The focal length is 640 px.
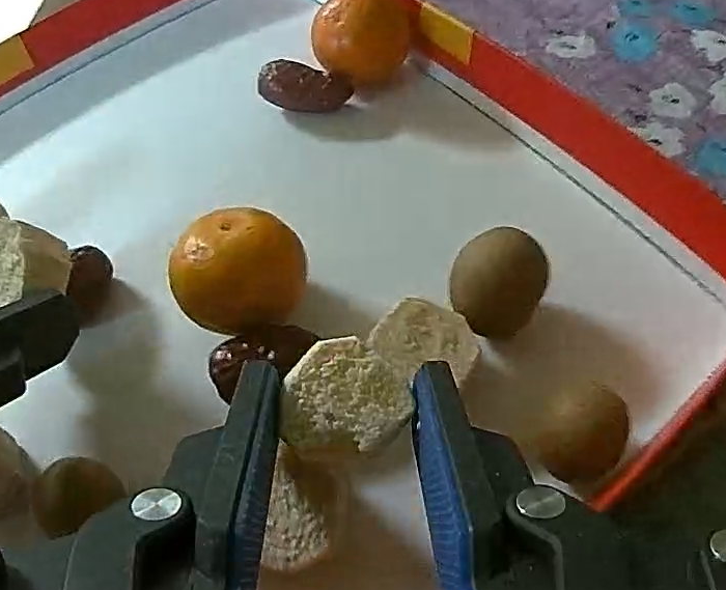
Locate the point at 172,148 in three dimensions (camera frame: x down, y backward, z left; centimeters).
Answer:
(-5.0, -20.9, 6.5)

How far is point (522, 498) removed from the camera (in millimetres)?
81

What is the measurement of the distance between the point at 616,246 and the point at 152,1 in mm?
217

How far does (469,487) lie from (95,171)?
0.178 metres

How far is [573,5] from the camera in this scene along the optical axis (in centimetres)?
23.6

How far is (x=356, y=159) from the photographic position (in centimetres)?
19.8

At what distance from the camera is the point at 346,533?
136mm

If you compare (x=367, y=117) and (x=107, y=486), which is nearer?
(x=107, y=486)

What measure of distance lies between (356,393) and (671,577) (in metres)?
0.065

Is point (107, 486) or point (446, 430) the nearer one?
point (446, 430)

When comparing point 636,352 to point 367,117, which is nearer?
point 636,352

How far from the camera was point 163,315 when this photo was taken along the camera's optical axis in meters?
0.171

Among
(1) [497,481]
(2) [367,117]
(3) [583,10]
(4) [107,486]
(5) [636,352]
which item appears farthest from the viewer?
(3) [583,10]

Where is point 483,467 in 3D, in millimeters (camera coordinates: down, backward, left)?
(25, -89, -17)

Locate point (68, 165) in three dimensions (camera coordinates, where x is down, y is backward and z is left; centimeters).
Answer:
(-4.5, -21.1, 10.7)

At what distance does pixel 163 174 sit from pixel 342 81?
68mm

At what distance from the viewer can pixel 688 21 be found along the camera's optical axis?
8.73 inches

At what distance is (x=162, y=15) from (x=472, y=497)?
25.2 centimetres

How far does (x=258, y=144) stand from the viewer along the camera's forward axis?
0.674 ft

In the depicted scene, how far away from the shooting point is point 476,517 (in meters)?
0.078

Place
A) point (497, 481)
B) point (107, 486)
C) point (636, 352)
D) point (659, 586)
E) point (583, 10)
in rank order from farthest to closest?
point (583, 10)
point (636, 352)
point (107, 486)
point (497, 481)
point (659, 586)

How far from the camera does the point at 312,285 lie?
173 millimetres

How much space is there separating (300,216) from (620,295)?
0.094 m
